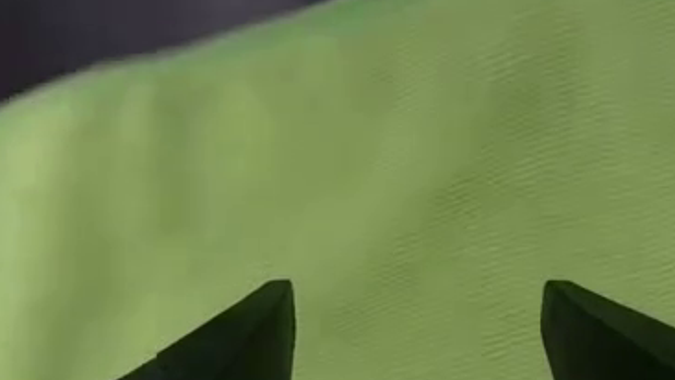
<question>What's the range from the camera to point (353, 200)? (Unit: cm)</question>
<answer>about 17.8 centimetres</answer>
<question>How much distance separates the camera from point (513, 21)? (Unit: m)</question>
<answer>about 0.175 metres</answer>
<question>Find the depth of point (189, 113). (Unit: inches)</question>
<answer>about 7.2 inches</answer>
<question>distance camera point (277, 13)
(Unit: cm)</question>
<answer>about 18.2 centimetres</answer>
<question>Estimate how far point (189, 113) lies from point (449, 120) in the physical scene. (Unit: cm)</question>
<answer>about 7.8 centimetres</answer>
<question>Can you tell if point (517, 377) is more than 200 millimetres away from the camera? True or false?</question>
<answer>false</answer>
